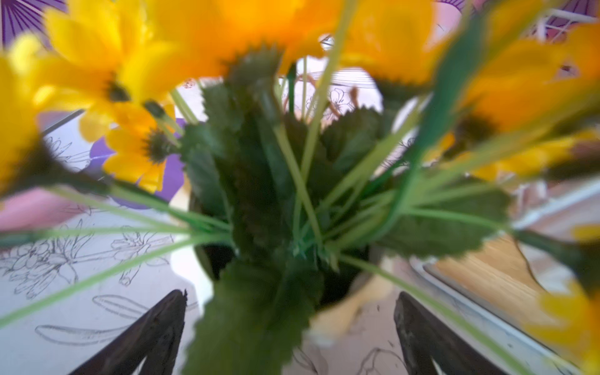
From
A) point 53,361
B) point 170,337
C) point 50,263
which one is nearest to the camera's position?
point 170,337

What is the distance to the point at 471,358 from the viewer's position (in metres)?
0.061

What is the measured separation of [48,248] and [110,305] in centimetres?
6.2

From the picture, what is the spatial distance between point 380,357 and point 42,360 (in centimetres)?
18.2

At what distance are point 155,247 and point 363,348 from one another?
142mm

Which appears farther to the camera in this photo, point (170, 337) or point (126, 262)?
point (126, 262)

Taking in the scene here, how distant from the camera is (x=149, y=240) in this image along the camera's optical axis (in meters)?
0.144

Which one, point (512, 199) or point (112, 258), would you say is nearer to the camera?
point (512, 199)

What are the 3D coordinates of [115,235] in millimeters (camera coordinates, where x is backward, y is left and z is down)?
(-145, 120, 34)

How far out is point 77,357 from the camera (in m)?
0.112

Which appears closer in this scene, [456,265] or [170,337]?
[170,337]

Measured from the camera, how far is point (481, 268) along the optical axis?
13.3 cm

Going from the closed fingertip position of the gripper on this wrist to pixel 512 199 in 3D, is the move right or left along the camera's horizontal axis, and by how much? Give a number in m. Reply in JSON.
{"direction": "right", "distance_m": 0.058}

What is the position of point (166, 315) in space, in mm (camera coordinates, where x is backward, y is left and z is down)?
(-79, 46, 46)

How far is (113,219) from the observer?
0.150 m

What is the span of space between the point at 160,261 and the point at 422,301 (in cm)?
16.6

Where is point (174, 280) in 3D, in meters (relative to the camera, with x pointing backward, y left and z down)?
(-0.132, 0.073, 0.057)

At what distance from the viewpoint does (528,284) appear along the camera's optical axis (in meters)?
0.129

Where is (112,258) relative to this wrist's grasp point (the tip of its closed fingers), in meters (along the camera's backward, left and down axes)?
(-0.042, 0.116, -0.004)

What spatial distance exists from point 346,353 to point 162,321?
0.097m

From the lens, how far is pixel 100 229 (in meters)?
0.147

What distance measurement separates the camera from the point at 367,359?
115 millimetres

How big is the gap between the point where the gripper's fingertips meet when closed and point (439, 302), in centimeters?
9.8

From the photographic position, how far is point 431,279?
5.32 inches

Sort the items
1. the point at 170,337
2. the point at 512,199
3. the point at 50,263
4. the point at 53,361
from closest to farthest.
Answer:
the point at 512,199 < the point at 170,337 < the point at 53,361 < the point at 50,263

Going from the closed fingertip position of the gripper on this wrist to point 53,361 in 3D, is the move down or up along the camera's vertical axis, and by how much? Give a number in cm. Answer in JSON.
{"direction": "down", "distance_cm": 3.8}
